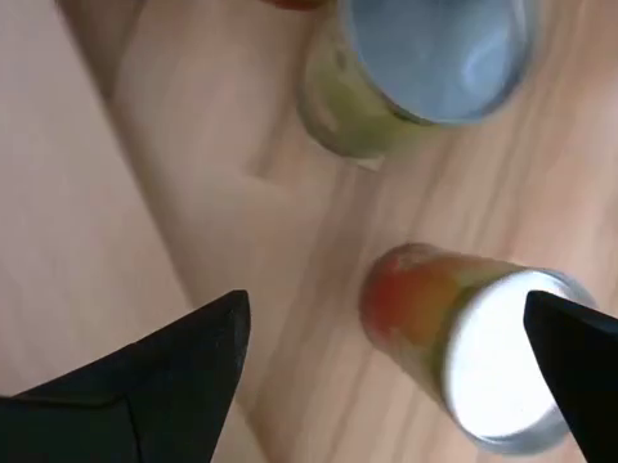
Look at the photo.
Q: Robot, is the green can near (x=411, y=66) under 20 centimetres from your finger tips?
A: yep
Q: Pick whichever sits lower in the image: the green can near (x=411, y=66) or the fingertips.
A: the fingertips
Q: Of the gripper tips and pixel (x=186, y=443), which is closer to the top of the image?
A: the gripper tips
